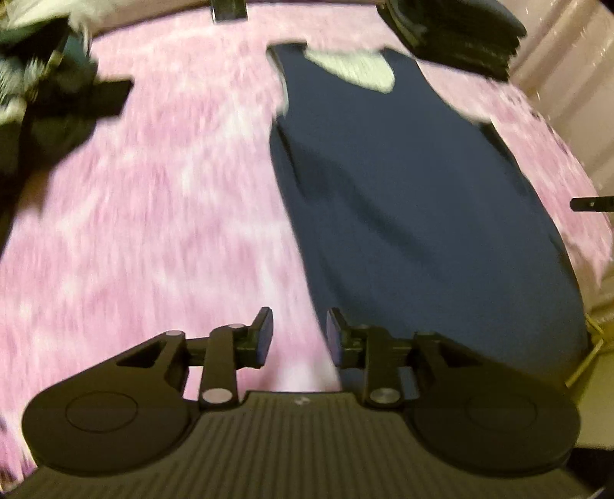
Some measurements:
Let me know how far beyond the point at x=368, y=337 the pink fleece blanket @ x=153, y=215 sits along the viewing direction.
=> approximately 15.6 cm
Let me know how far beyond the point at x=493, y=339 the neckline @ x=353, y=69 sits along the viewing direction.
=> approximately 18.3 cm
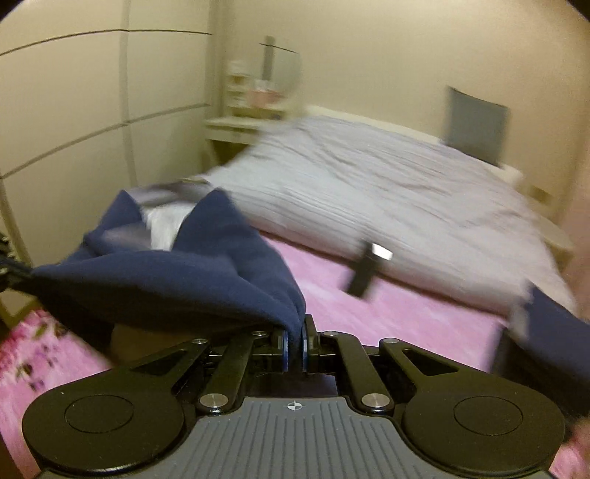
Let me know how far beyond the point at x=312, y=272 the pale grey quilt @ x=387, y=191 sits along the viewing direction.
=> approximately 27.0 cm
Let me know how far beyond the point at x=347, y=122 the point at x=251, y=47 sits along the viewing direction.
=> approximately 31.9 cm
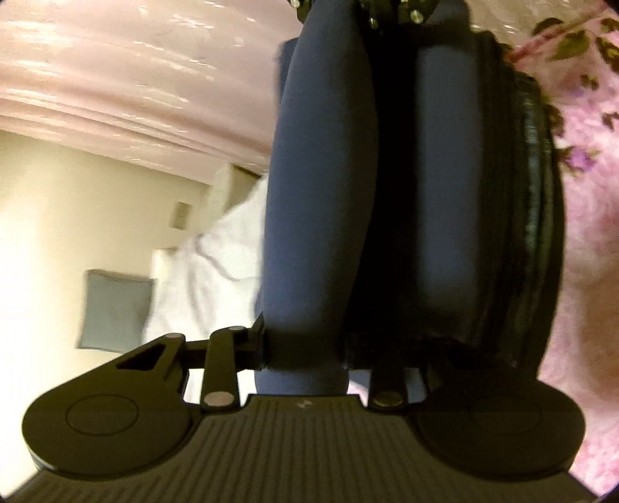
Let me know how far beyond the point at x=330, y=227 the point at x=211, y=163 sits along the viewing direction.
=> approximately 137.9 cm
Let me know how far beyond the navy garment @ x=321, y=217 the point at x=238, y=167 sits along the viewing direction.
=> approximately 133.4 cm
